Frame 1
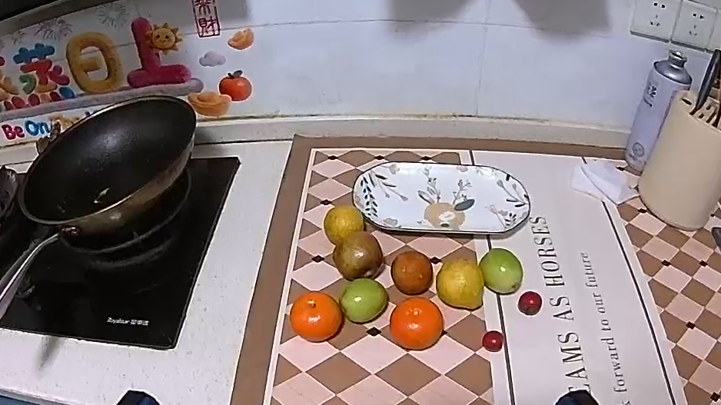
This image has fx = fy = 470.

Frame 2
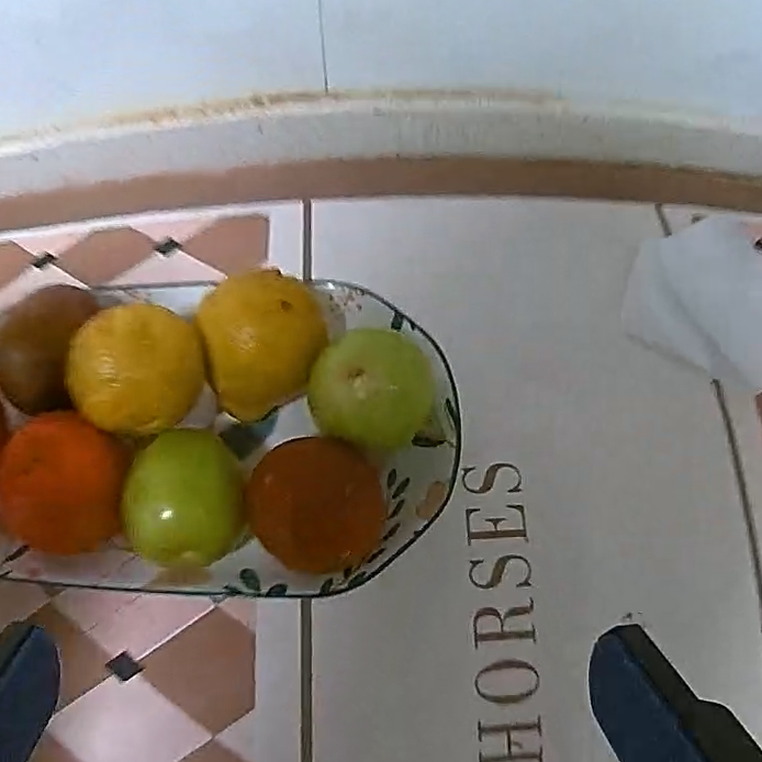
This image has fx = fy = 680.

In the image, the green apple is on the left.
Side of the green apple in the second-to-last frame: right.
